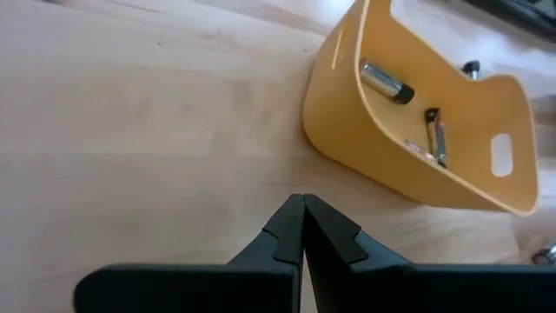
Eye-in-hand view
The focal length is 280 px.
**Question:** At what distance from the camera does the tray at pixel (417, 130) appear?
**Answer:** approx. 21.8 centimeters

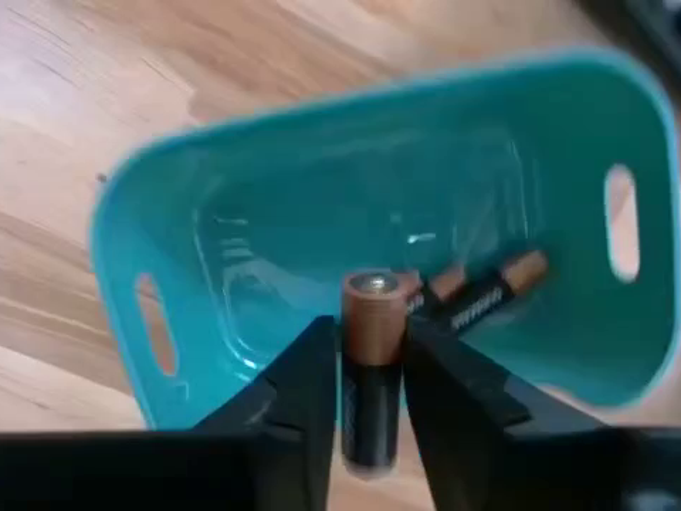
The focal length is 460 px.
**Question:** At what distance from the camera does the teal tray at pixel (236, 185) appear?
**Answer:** approx. 17.2 centimeters

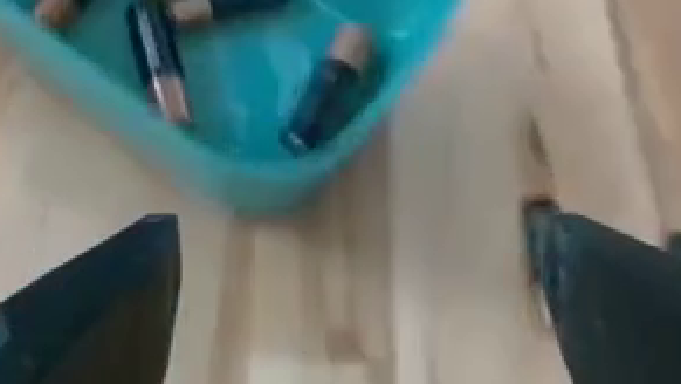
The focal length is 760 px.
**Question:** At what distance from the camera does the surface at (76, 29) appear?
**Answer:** approx. 25.3 centimeters

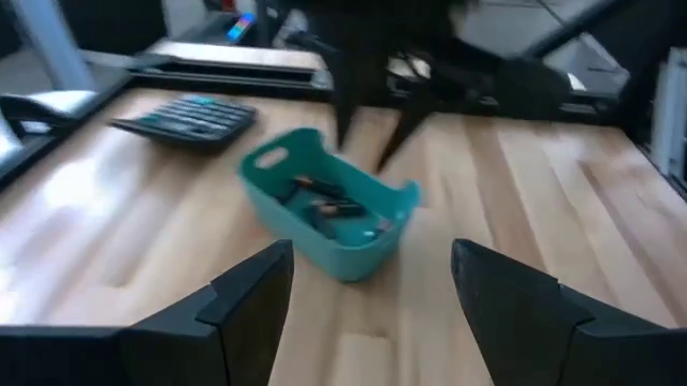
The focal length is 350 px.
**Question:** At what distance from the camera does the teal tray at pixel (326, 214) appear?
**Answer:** approx. 34.4 centimeters

